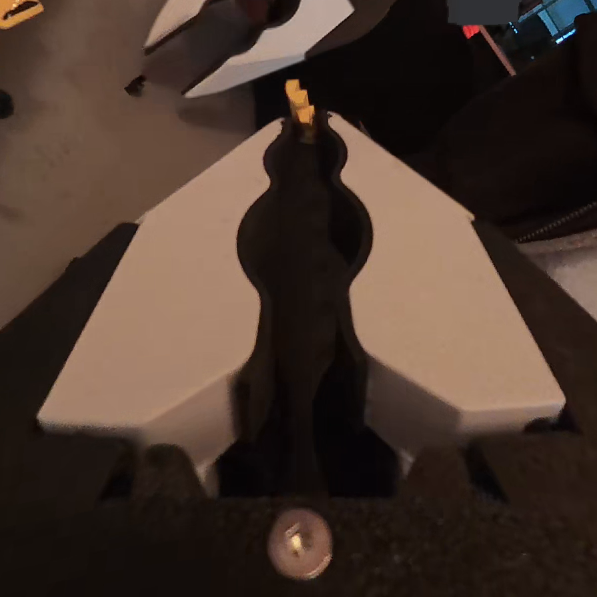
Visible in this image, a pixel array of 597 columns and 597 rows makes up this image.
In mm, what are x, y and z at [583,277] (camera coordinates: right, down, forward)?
(158, -15, 298)

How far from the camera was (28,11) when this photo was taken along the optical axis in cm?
14.7

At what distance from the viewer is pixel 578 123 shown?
0.967 ft

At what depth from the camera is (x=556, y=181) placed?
0.986ft

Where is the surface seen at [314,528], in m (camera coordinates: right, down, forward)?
(0.002, 0.021, 0.059)

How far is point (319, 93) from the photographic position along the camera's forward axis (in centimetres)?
36.1

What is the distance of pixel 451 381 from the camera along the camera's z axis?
7.2 cm

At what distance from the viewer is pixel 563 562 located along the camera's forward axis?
2.17 inches

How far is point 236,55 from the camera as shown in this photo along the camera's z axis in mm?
238

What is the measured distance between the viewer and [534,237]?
30.2cm

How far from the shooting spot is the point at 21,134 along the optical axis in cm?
18.3
